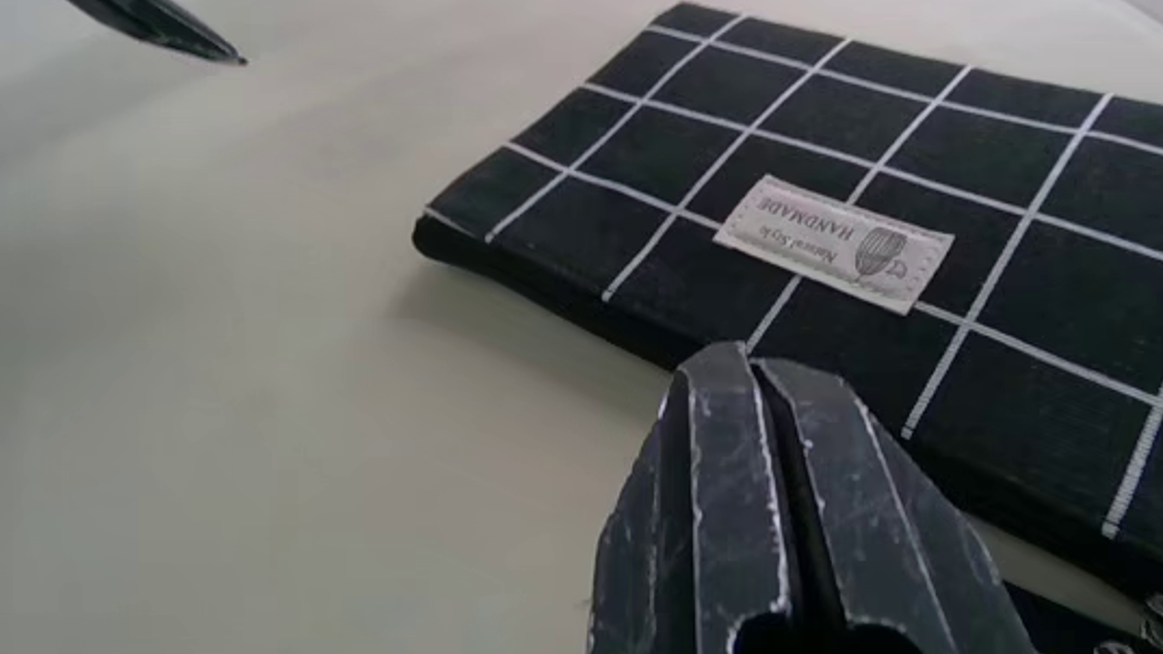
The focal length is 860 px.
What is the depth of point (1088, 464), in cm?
16.0
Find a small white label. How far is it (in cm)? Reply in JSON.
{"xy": [878, 260], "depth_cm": 19.9}
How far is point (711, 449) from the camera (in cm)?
7.0
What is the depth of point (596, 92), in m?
0.260
